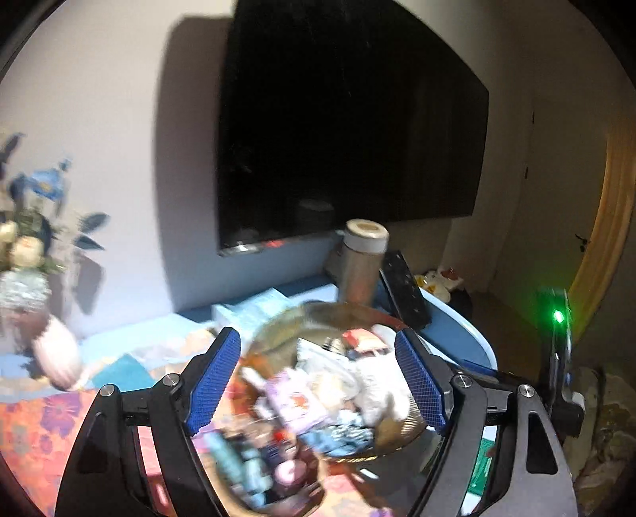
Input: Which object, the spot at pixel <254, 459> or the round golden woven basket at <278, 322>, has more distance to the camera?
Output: round golden woven basket at <278, 322>
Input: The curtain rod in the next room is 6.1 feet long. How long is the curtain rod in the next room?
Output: The curtain rod is 6.1 feet long.
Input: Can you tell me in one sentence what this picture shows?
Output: A black gripper with blue pads reaches toward a table crowded with small items, beneath a large dark screen on a pale wall.
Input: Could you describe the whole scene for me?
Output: A table with a colourful floral covering holds containers full of small packets and bottles, with a metallic flask standing behind them. Artificial-looking flowers and a pale pink ridged object sit on the left, and a large dark screen is mounted on the wall above. On the right, a green light glows on a dark device, with a doorway in the dim background.
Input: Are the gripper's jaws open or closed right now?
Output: The gripper is open.
